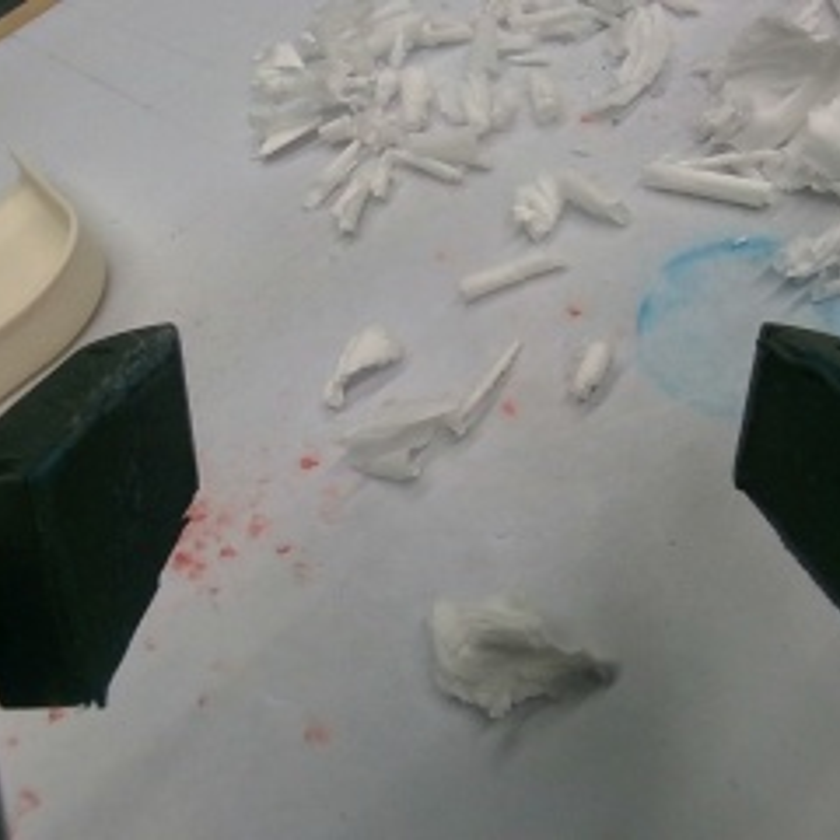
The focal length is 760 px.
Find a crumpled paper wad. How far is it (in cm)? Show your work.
Pixel: (509, 652)
Edges: (428, 620), (564, 693)
Size in pixels = sqrt((564 - 428)^2 + (693 - 620)^2) = 154 px
Physical size: about 2.6 cm
Distance from the camera = focal length * physical size / size in pixels = 760 * 2.6 / 154 = 12.8 cm
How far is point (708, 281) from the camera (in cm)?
16.8
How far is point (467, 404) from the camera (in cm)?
16.4
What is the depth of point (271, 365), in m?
0.189
